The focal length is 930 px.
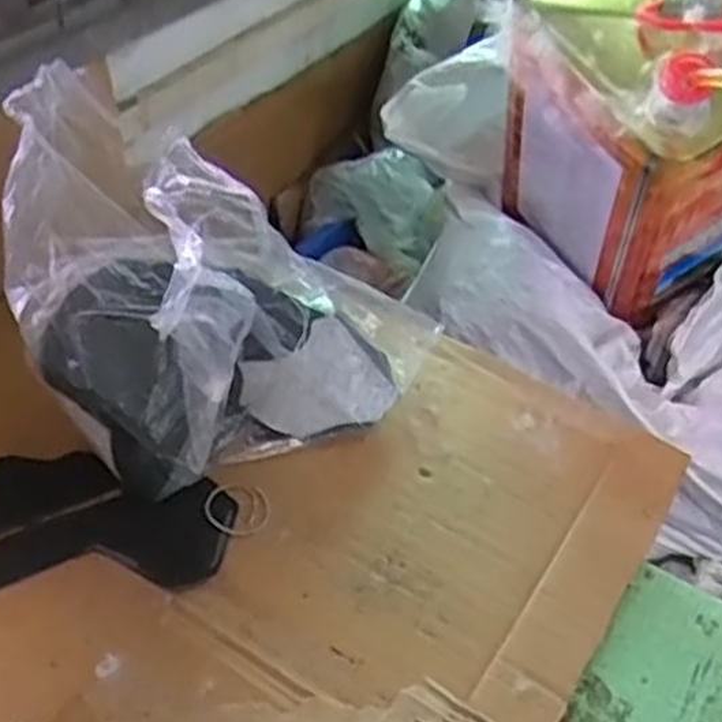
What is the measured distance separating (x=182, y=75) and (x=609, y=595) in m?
0.706

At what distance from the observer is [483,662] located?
0.633 m

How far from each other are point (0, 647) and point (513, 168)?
0.706 m

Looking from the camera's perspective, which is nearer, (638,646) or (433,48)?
(638,646)

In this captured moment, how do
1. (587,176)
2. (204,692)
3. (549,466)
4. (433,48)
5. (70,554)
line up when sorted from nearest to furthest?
(204,692) < (70,554) < (549,466) < (587,176) < (433,48)

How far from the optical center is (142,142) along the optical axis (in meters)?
1.021

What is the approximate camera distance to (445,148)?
1.116m

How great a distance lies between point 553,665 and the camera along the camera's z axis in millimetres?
643

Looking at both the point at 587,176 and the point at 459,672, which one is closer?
the point at 459,672

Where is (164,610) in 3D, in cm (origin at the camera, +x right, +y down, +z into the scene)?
(-13.5, 17.1, 63.0)

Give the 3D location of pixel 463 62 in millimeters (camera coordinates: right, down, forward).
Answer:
(114, -334, 1046)

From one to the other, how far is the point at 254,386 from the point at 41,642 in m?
0.238

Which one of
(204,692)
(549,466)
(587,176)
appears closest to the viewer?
(204,692)

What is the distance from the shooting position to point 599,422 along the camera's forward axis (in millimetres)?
821

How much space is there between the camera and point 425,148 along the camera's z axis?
1.135 meters

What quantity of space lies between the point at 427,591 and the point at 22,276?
362mm

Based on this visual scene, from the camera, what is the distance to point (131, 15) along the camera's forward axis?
901mm

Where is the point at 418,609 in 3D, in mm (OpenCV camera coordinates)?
(41, 176, 656)

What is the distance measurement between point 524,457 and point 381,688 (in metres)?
0.240

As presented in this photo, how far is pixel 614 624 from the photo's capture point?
0.678 metres

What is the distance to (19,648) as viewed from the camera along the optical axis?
60.0 centimetres

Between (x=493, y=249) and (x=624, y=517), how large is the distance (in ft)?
1.212
